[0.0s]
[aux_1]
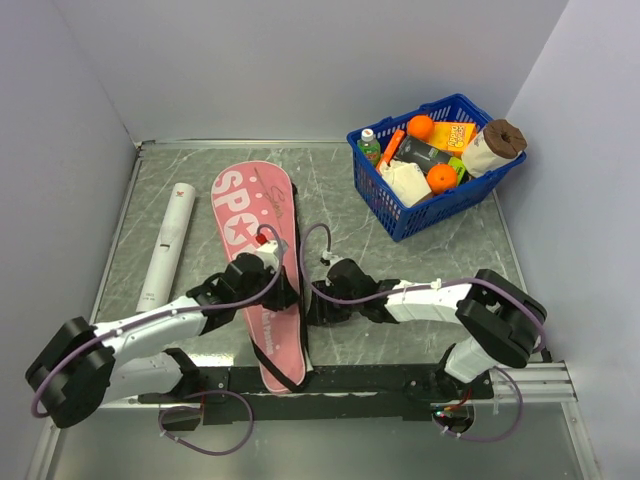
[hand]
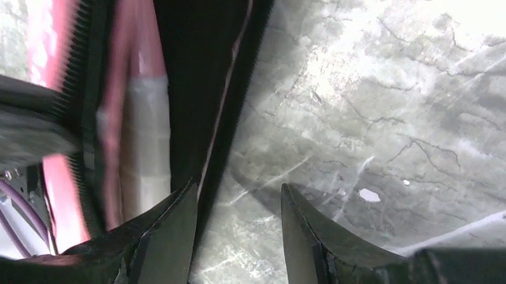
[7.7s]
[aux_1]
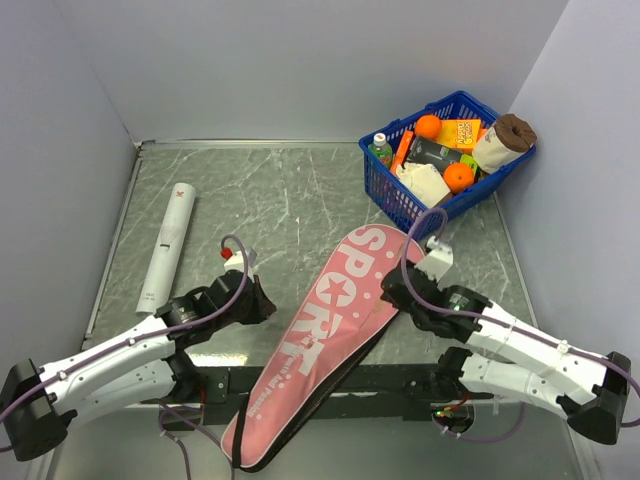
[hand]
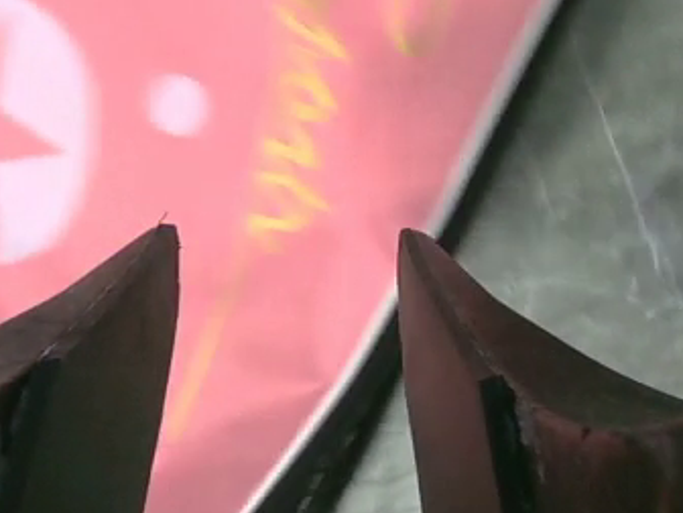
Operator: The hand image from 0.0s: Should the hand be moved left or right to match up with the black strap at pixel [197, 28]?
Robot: left
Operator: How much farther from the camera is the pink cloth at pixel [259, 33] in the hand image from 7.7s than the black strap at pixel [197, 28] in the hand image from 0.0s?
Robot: 8.8 cm
